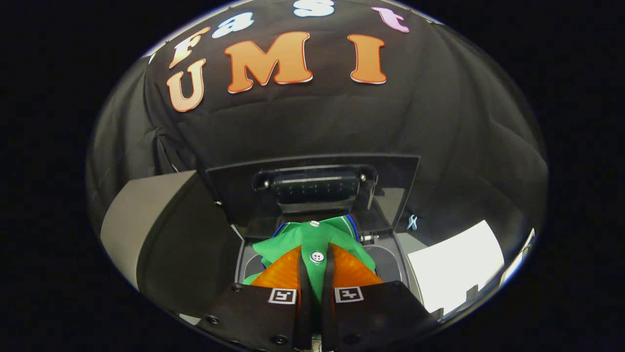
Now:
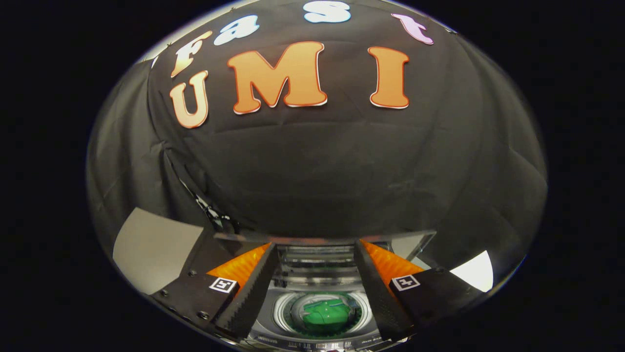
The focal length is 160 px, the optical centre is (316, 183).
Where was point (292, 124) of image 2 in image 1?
[280, 100]
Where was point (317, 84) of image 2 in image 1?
[303, 65]
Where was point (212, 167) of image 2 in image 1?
[204, 148]
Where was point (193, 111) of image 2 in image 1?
[189, 95]
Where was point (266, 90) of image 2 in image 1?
[258, 71]
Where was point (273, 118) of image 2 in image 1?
[263, 95]
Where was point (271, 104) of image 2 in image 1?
[263, 83]
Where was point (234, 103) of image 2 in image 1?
[228, 84]
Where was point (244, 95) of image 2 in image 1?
[238, 77]
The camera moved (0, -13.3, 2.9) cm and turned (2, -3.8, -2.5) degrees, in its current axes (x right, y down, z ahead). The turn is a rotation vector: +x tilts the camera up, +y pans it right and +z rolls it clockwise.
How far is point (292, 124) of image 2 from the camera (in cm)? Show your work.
Same point in image 1: (280, 100)
Lens distortion: too large to triangulate
Estimated depth ≈ 58.4 cm
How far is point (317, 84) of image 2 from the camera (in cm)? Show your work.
Same point in image 1: (303, 65)
Lens distortion: too large to triangulate
Estimated depth ≈ 47.4 cm
